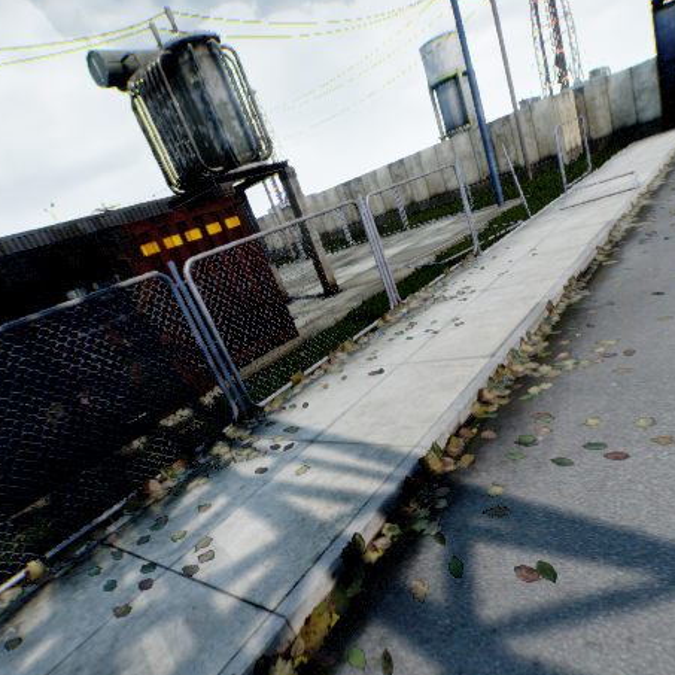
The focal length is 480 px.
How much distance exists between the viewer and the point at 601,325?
564 cm

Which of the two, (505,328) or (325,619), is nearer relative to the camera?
(325,619)

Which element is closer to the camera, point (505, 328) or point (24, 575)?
point (24, 575)

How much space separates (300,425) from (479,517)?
9.29 feet

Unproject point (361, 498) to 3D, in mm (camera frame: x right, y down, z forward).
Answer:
(205, 1320, 3756)

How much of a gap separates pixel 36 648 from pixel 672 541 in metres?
4.44

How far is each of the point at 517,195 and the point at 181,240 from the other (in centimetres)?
1642

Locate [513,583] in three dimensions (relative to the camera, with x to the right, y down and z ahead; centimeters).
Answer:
(106, 148, 264)

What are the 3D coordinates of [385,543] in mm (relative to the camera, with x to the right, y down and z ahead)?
(365, 1549, 3409)

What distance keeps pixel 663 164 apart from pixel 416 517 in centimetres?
1672

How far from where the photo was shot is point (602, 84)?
2653cm

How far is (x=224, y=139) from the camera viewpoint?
12.1 m

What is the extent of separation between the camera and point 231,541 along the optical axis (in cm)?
389

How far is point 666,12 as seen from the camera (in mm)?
23830

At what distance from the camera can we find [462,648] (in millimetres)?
2375

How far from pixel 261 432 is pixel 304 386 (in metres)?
1.27

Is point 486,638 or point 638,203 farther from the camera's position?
point 638,203

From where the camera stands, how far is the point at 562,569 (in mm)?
2592

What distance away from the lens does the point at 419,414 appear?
15.6ft

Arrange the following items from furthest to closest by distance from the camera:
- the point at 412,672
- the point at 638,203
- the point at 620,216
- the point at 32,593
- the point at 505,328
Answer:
the point at 638,203
the point at 620,216
the point at 505,328
the point at 32,593
the point at 412,672

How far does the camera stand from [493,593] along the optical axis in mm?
2626

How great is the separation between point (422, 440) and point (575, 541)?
5.59 ft

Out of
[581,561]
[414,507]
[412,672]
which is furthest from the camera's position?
[414,507]
